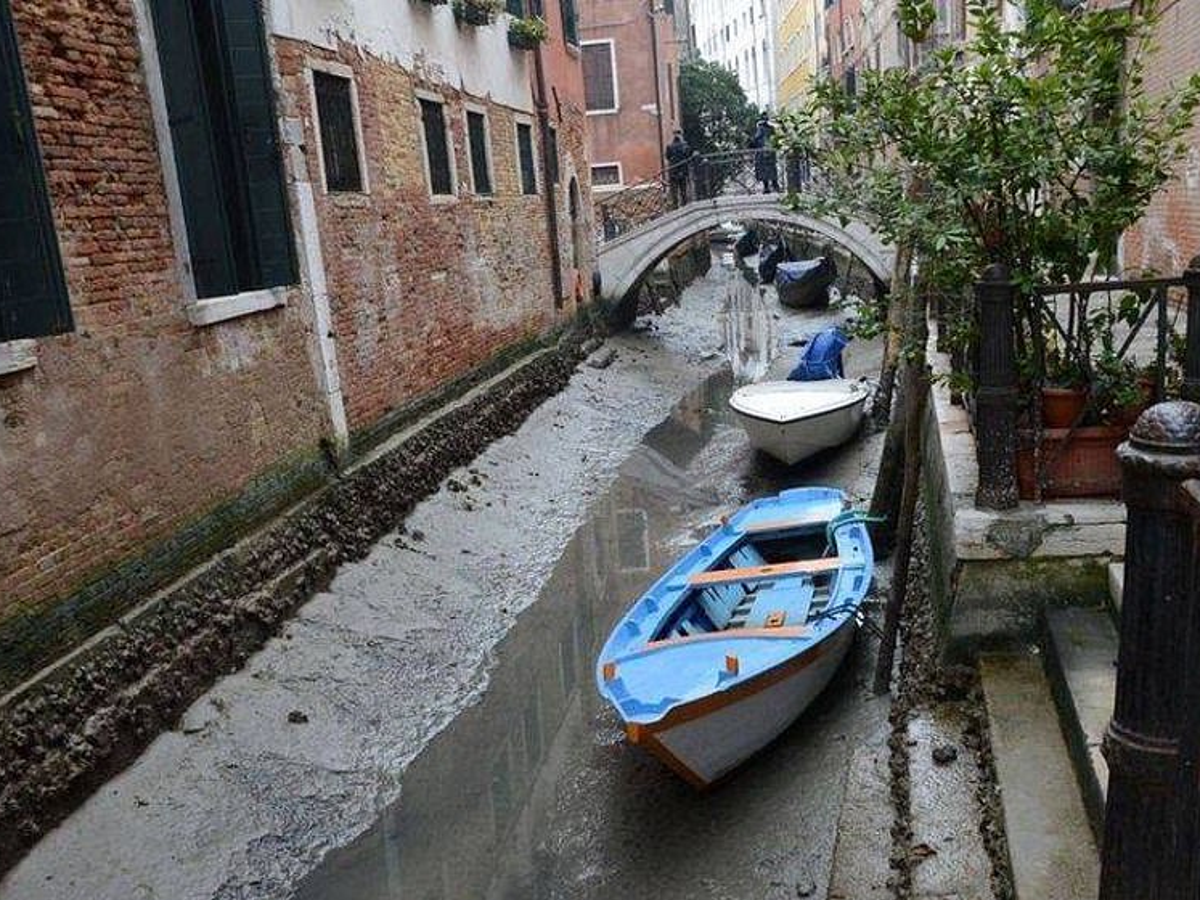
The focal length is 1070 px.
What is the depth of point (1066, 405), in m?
4.744
